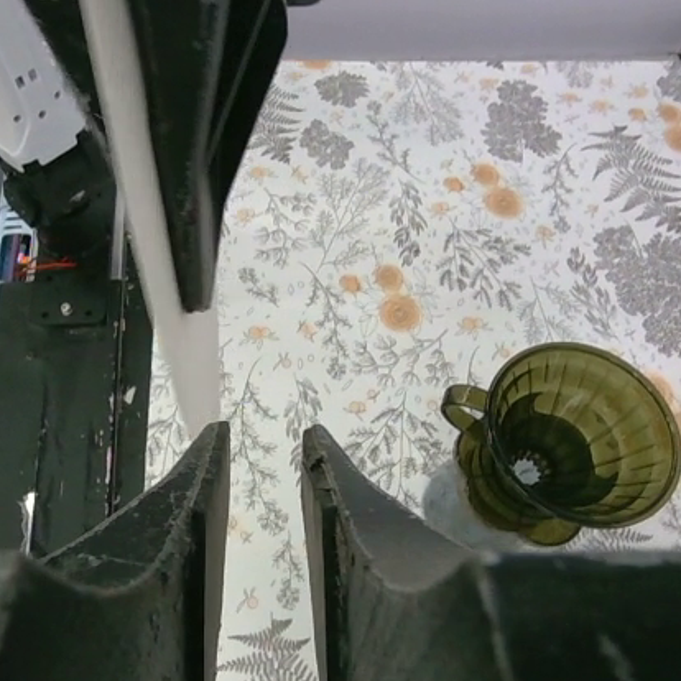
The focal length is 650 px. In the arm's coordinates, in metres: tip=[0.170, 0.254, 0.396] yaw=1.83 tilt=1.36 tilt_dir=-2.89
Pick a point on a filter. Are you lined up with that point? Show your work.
Filter: pixel (150, 232)
Spot straight below the gripper: (248, 618)
Error right in the picture ~ -0.026 m
Error up in the picture ~ 0.038 m
Picture right, in the arm's axes = (cos(yaw), sin(yaw)) = (cos(1.83), sin(1.83)) = (-0.256, 0.967)
Picture up, in the arm's axes = (-sin(yaw), cos(yaw)) = (-0.967, -0.256)
Move = error right * picture right + error up * picture up = -0.026 * (-0.256, 0.967) + 0.038 * (-0.967, -0.256) = (-0.030, -0.035) m
Goal = tip + move = (0.170, 0.254) + (-0.030, -0.035) = (0.140, 0.219) m
Distance to move = sqrt((-0.030)**2 + (-0.035)**2) = 0.046 m
Lined up (within 0.02 m)? 0.046 >= 0.02, so no
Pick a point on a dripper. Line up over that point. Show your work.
Dripper: pixel (568, 433)
Spot straight below the gripper: (248, 618)
Error right in the picture ~ 0.196 m
Error up in the picture ~ 0.090 m
Picture right, in the arm's axes = (cos(yaw), sin(yaw)) = (cos(1.83), sin(1.83)) = (-0.256, 0.967)
Picture up, in the arm's axes = (-sin(yaw), cos(yaw)) = (-0.967, -0.256)
Move = error right * picture right + error up * picture up = 0.196 * (-0.256, 0.967) + 0.090 * (-0.967, -0.256) = (-0.137, 0.166) m
Goal = tip + move = (0.170, 0.254) + (-0.137, 0.166) = (0.033, 0.420) m
Distance to move = sqrt((-0.137)**2 + 0.166**2) = 0.215 m
Lined up already (within 0.02 m)? 0.215 >= 0.02, so no
